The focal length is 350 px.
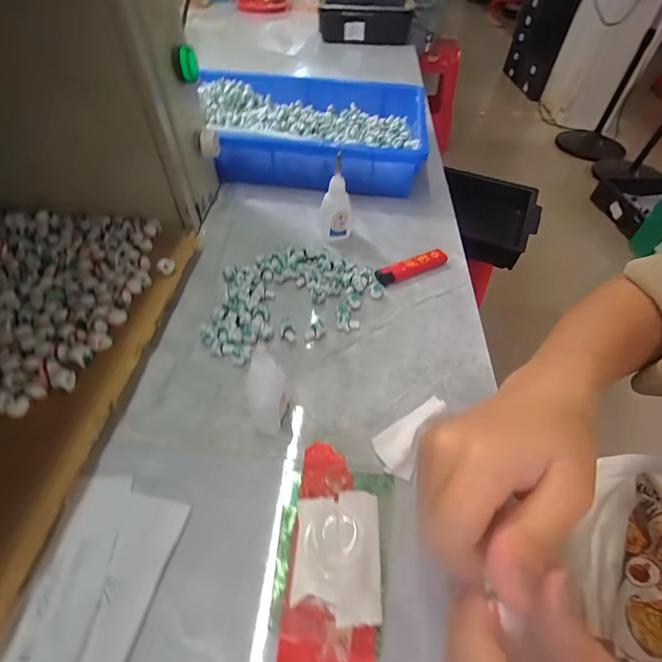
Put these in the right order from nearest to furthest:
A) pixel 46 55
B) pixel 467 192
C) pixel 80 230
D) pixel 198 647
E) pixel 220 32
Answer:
pixel 198 647, pixel 80 230, pixel 46 55, pixel 467 192, pixel 220 32

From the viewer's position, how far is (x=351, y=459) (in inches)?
9.08

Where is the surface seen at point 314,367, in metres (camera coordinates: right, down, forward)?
(-0.013, 0.029, 0.282)

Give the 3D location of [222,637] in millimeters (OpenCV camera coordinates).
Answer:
(-55, 155, 178)

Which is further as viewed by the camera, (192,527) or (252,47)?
(252,47)

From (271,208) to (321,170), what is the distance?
0.077 meters

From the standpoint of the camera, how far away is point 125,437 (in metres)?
0.242

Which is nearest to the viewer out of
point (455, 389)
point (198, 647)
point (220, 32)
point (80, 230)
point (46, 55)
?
point (198, 647)

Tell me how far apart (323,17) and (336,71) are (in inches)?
5.74

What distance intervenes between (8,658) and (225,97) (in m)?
0.625

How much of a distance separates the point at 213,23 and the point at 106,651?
5.337ft

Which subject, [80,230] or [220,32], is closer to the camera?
[80,230]

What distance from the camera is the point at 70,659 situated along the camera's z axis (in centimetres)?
16.9

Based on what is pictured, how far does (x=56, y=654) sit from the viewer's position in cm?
16.9

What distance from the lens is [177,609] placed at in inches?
7.26

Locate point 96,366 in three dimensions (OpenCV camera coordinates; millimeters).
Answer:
(-174, 26, 261)

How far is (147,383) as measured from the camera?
269mm

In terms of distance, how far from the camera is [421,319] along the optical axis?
319mm

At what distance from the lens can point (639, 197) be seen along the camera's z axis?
197.7 centimetres

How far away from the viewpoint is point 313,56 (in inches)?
39.57

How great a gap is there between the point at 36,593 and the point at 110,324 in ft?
0.562

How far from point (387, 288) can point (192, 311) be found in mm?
183
